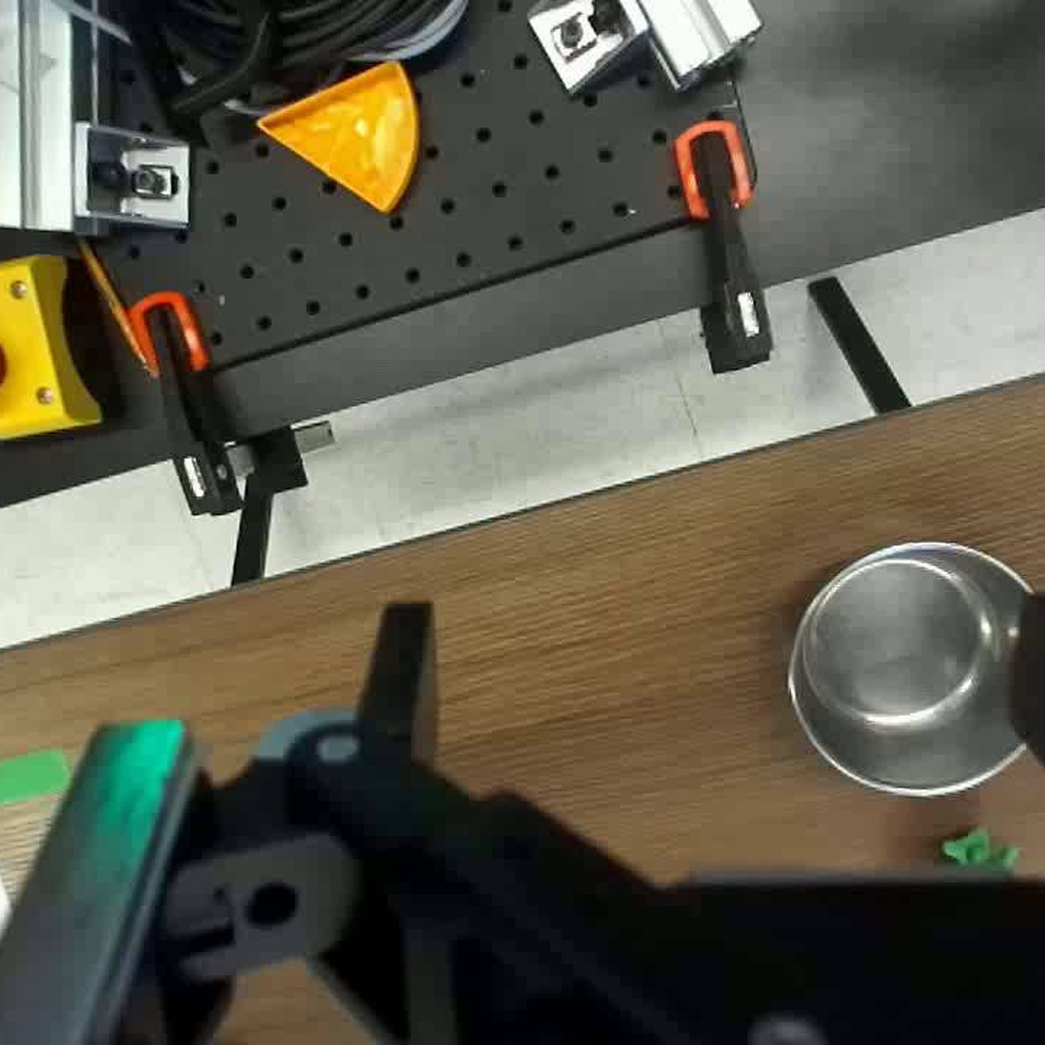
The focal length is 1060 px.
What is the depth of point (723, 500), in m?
0.539
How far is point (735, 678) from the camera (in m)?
0.556
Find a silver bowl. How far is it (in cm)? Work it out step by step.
Location: (894, 662)
Edge pixels: (901, 795), (913, 543)
Apparent span = √((913 - 901)² + (795 - 543)²) = 252 px
Physical span ≈ 12.2 cm
Depth = focal length · physical span / apparent span = 1060 · 12.2 / 252 = 51.3 cm
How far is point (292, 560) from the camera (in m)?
1.251
